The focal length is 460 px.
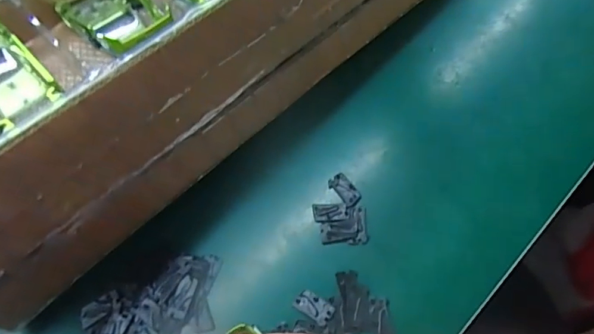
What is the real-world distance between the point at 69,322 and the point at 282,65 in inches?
11.45

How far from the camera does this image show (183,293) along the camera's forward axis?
401 mm

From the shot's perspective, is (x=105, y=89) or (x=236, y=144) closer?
(x=105, y=89)

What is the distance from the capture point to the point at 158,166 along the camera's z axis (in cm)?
39.6

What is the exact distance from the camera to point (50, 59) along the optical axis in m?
0.405

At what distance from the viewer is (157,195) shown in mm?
419

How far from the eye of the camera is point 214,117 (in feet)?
1.347

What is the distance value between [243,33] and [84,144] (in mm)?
142

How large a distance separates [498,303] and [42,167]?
0.517 m

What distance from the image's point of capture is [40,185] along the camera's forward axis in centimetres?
33.1

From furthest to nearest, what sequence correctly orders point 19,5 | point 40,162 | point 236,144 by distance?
point 236,144 → point 19,5 → point 40,162

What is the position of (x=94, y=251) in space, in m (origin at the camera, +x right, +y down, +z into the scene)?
(-0.165, 0.068, 0.408)

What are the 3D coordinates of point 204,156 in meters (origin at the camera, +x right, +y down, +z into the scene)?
(-0.082, -0.011, 0.432)

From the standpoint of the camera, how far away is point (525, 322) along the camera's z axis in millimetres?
563

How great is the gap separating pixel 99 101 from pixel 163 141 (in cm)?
6.6

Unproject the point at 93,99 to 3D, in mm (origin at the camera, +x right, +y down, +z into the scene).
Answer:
(-135, -46, 322)

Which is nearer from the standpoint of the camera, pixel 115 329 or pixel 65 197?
pixel 65 197

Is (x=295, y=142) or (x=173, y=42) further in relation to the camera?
(x=295, y=142)

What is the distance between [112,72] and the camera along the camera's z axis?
12.66 inches

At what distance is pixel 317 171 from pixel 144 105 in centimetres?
22.0

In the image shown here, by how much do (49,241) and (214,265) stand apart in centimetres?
12.5

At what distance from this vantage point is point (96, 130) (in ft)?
1.096

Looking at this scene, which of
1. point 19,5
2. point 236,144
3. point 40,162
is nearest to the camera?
point 40,162
